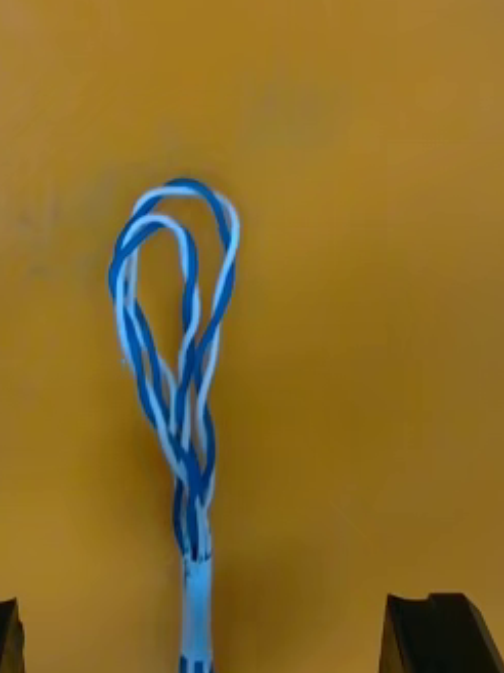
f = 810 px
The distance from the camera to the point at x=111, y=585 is 14 centimeters.
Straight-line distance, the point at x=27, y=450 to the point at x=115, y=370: 2 centimeters.
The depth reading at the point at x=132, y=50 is 11 centimeters.
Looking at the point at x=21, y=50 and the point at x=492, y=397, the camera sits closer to the point at x=21, y=50.
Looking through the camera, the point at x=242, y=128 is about 11 centimeters away.
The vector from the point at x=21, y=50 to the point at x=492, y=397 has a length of 9 centimeters.
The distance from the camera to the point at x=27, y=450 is 13 centimeters.
